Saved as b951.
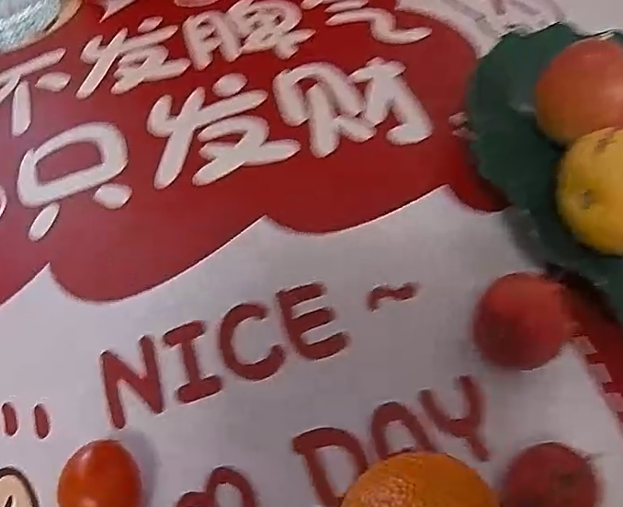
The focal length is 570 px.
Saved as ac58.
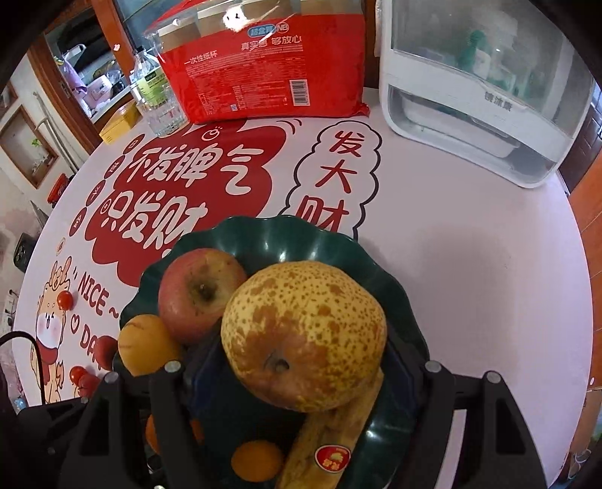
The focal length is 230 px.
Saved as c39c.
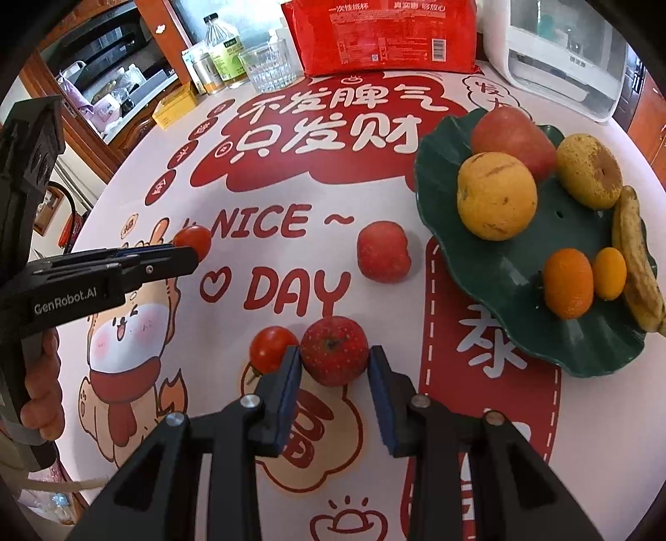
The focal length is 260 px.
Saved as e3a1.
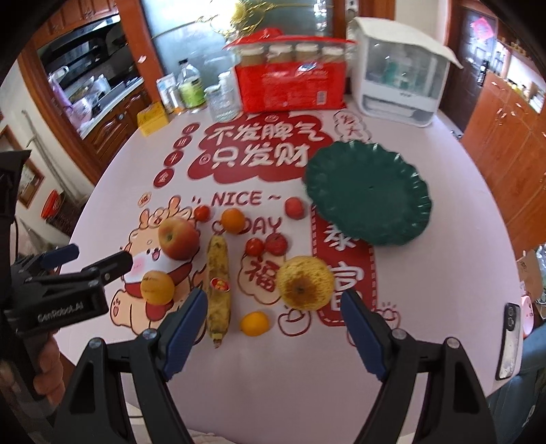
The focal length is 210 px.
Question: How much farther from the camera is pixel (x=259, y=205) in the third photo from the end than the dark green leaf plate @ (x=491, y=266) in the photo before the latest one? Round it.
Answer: 3 in

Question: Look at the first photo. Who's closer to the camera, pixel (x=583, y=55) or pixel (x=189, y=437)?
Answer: Pixel (x=189, y=437)

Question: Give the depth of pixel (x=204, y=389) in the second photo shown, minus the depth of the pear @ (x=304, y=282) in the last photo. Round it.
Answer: -6 in

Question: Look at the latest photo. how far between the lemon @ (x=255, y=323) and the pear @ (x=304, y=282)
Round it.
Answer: 3 in

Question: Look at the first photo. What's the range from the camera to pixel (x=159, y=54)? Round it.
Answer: 13 in

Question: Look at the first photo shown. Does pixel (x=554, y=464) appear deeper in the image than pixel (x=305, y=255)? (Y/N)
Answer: N

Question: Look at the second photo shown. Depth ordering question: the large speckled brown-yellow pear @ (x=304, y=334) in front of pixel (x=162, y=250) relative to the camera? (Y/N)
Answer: Y

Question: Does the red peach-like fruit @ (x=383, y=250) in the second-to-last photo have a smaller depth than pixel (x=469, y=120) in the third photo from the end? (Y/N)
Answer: Y

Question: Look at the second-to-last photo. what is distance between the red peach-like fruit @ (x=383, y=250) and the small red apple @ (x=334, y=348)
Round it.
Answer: 2 in

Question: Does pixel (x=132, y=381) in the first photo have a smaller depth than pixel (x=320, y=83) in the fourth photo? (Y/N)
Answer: Y

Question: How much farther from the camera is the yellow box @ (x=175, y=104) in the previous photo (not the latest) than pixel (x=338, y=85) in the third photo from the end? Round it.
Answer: 6 in

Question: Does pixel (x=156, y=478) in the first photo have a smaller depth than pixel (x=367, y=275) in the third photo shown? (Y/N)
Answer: N

